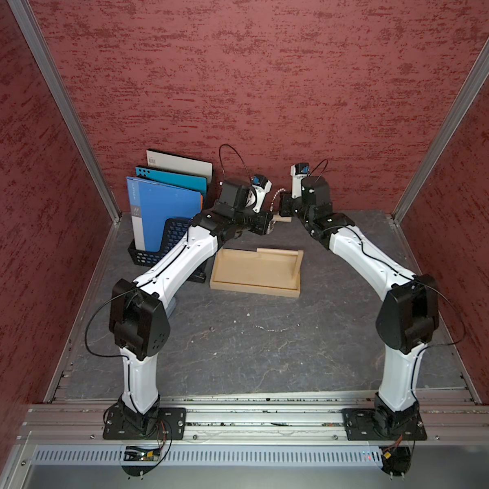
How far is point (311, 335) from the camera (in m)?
0.912
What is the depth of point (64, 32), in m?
0.767
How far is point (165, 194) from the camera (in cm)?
89.5
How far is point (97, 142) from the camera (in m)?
1.014
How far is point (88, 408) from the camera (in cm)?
78.2
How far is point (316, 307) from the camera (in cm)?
96.7
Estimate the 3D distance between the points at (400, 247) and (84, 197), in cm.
119.9
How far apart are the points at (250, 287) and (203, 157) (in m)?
0.487
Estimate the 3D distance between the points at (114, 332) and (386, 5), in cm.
95.7
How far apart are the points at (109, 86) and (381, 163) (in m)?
0.936
